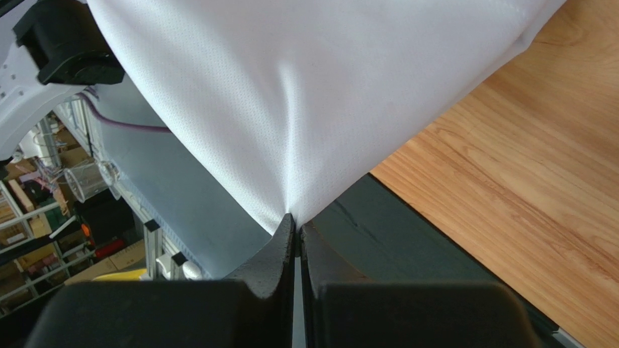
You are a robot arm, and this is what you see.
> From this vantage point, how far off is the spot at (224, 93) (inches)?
6.0in
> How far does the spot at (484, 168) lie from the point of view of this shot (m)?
0.241m
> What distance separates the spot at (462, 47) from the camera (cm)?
18.6cm
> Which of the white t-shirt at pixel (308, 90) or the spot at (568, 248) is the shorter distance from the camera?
The white t-shirt at pixel (308, 90)
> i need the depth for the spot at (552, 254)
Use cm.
23.6cm
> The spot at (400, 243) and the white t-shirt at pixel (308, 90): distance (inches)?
8.4in
